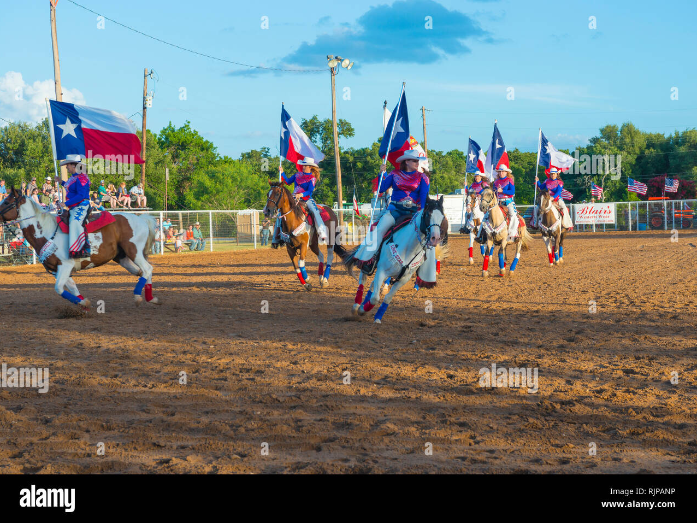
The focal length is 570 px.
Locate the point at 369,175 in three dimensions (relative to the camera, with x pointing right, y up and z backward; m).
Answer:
(2.88, 11.76, -78.44)

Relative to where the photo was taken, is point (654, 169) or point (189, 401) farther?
point (654, 169)

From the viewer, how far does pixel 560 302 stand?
11571 mm

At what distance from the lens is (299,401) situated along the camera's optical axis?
5550 millimetres

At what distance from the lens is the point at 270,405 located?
17.9 ft

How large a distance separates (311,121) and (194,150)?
18.0 meters

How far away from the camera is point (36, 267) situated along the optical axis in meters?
22.3

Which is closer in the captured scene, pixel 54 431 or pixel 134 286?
pixel 54 431

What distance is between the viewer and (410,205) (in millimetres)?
9385

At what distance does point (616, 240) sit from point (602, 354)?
2968 cm

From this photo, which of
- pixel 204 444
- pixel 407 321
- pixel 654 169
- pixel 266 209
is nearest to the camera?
pixel 204 444

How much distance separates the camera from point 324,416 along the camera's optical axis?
512 centimetres

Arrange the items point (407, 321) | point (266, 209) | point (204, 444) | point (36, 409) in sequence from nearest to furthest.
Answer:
1. point (204, 444)
2. point (36, 409)
3. point (407, 321)
4. point (266, 209)

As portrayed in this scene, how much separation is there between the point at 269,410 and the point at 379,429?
1119 millimetres

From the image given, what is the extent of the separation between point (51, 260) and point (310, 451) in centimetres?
793

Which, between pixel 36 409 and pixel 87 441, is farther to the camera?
pixel 36 409

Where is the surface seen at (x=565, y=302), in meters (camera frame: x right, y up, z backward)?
(4.39, -0.83, -11.56)

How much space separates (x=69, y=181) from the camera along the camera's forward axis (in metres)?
10.2

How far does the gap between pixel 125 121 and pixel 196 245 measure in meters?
15.7

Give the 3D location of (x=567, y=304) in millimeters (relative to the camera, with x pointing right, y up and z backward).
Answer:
(4356, -846, -11368)

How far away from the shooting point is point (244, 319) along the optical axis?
10168mm

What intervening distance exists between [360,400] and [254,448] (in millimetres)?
1487

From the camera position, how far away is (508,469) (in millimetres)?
3967
